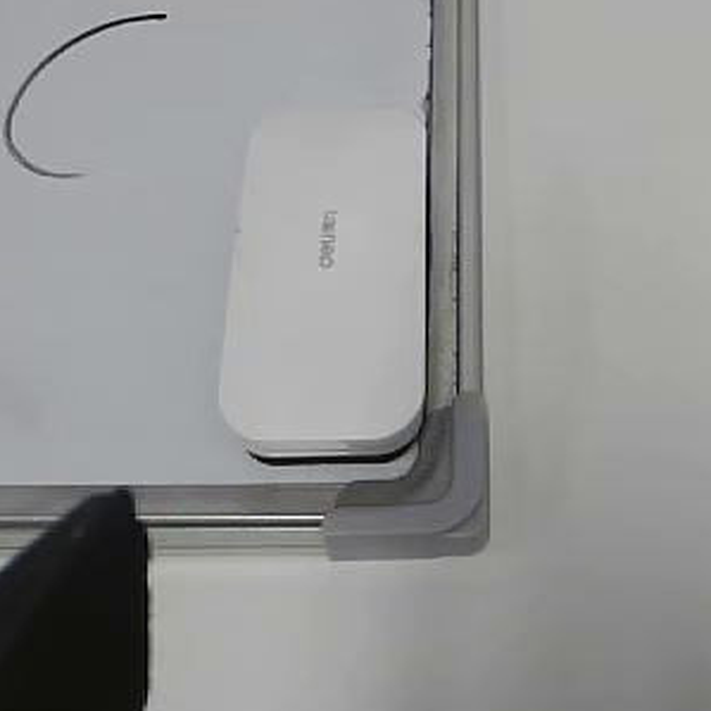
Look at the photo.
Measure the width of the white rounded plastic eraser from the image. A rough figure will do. Around 6 cm
